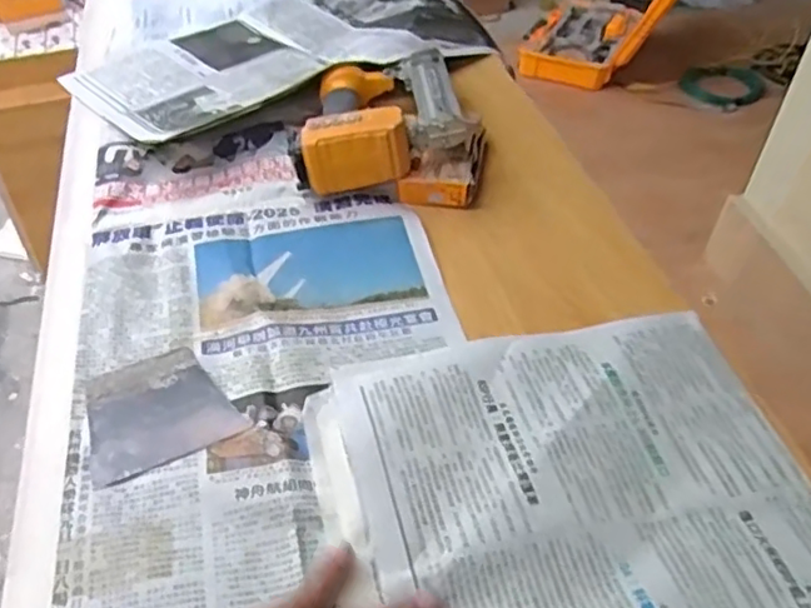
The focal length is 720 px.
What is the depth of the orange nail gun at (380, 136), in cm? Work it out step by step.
Endpoints: (291, 141), (486, 141)
Physical span ≈ 19.7 cm
Apparent span = 486 - 291 = 195 px
Depth = focal length · physical span / apparent span = 720 · 19.7 / 195 = 72.7 cm
